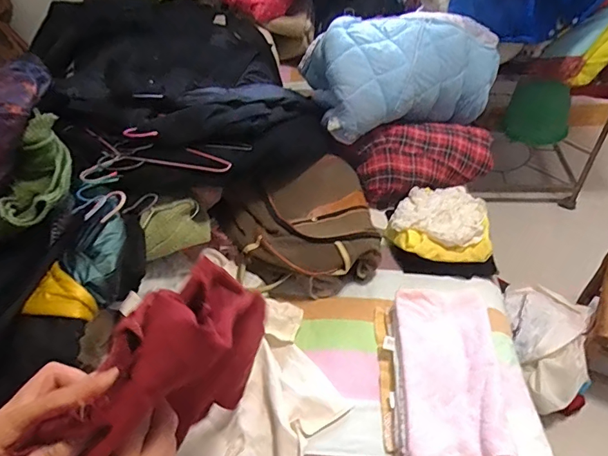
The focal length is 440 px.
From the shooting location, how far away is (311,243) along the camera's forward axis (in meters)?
1.104

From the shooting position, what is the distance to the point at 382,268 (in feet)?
3.936

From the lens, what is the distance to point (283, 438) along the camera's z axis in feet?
2.584

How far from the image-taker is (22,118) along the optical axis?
0.965m

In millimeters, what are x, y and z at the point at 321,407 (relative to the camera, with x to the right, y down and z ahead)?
(34, 349, 861)

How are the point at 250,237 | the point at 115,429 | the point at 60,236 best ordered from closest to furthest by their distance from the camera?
1. the point at 115,429
2. the point at 60,236
3. the point at 250,237

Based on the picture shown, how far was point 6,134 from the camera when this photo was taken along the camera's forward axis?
3.081 feet

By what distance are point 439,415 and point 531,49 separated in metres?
2.128

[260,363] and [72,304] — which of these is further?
[260,363]

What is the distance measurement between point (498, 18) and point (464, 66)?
2.168 ft

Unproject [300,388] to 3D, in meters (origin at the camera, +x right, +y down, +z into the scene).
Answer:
(-0.007, 0.318, 0.877)

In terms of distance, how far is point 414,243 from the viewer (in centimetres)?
117.1

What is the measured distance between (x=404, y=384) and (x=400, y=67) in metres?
1.033

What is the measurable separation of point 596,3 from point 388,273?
5.958 ft

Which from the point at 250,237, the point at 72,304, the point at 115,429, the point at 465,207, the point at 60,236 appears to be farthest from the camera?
the point at 465,207

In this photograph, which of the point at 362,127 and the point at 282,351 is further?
the point at 362,127

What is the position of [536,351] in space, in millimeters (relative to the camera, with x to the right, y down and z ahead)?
(740, 393, 1410)

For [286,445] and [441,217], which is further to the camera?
[441,217]

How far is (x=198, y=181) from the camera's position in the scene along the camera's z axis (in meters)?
1.043

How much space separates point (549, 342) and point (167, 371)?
146.3cm

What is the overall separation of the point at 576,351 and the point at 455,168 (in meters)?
0.692

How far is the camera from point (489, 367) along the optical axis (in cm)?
83.4

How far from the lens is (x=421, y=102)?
1525mm
